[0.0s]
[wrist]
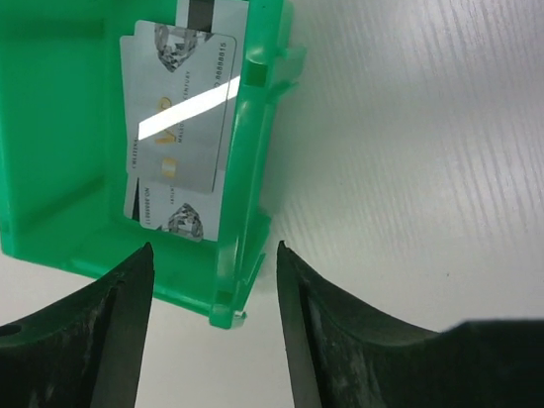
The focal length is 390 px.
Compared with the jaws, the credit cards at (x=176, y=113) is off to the left.
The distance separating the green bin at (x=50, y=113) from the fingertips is 4.3 in.
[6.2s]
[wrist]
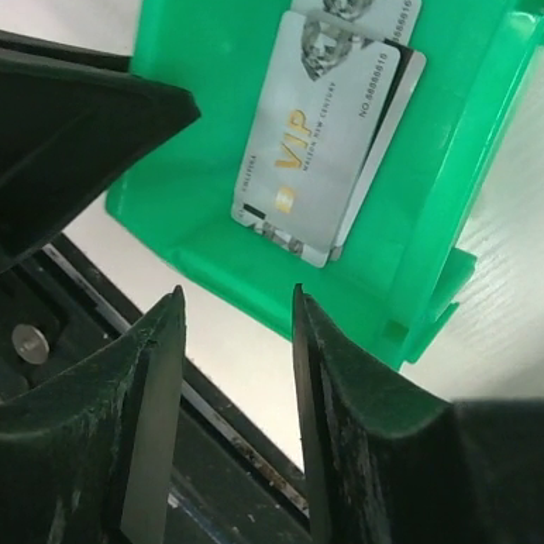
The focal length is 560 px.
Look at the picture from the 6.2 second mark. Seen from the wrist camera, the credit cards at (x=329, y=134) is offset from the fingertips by 1.5 in right.
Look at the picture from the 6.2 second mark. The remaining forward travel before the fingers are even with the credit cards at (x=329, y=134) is 4.4 in.
